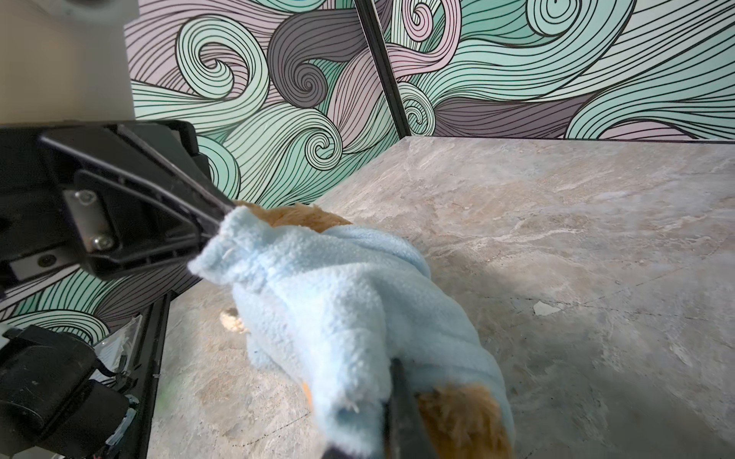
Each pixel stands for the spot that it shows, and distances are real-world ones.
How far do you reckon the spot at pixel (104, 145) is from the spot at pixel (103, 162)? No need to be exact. 1 centimetre
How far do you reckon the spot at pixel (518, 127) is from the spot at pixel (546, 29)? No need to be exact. 16 centimetres
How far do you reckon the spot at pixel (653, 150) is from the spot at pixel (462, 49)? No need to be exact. 38 centimetres
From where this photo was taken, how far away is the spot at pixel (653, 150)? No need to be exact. 35 centimetres
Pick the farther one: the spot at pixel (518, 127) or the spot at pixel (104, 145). the spot at pixel (518, 127)
